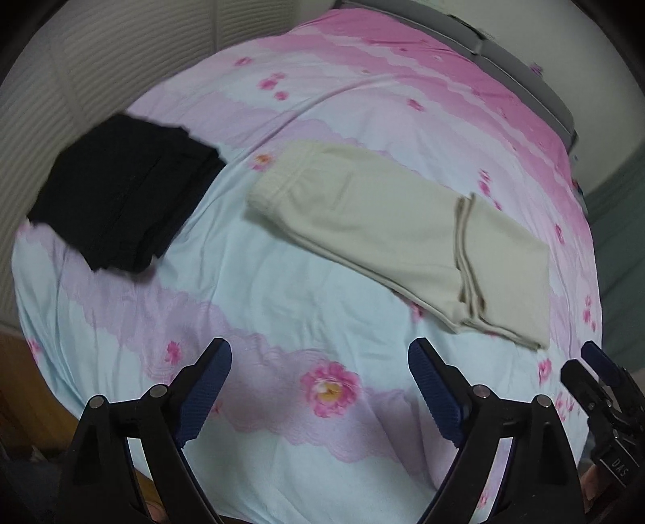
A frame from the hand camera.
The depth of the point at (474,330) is 314 mm.
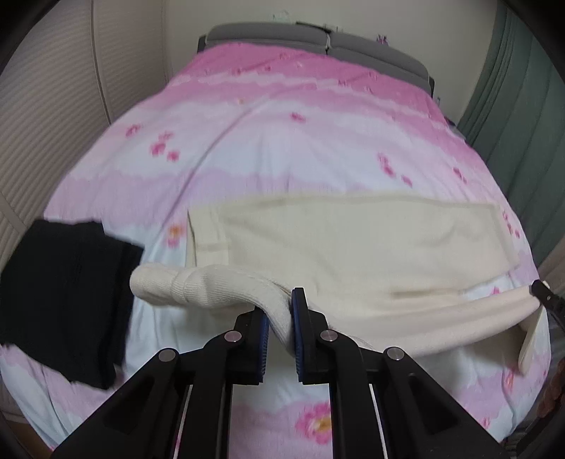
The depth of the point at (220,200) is 372 mm.
